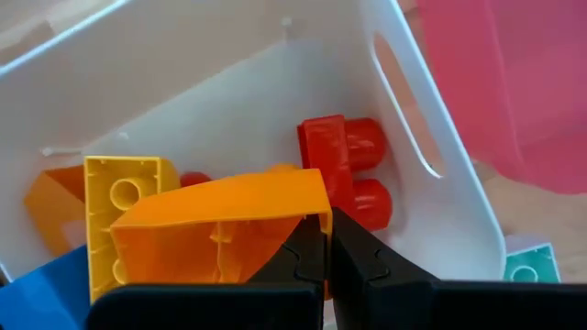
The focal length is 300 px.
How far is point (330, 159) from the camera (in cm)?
14.6
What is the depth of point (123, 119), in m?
0.176
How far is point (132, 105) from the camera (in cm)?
17.3
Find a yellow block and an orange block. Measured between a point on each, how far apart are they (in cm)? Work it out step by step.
Yellow block: at (125, 179), depth ≈ 11.9 cm
Orange block: at (200, 233), depth ≈ 9.9 cm
Difference across the image ≈ 4.1 cm
Depth difference = 11.9 - 9.9 = 2.0 cm
Total distance = √(difference across the image² + depth difference²) = √(4.1² + 2.0²) = 4.6 cm
